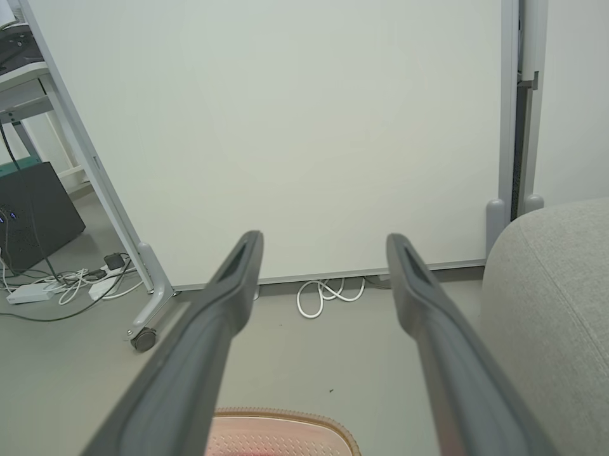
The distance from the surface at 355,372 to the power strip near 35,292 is 55.4 inches.
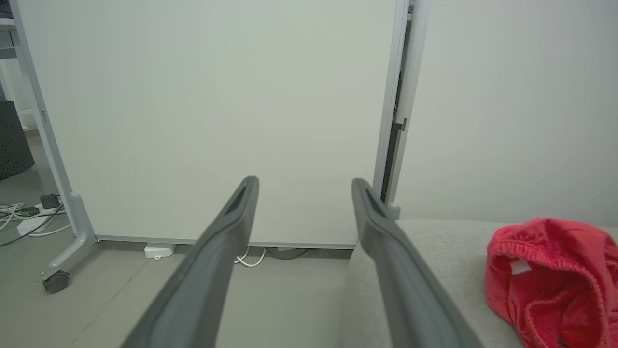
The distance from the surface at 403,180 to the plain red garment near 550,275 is 19.2 inches.
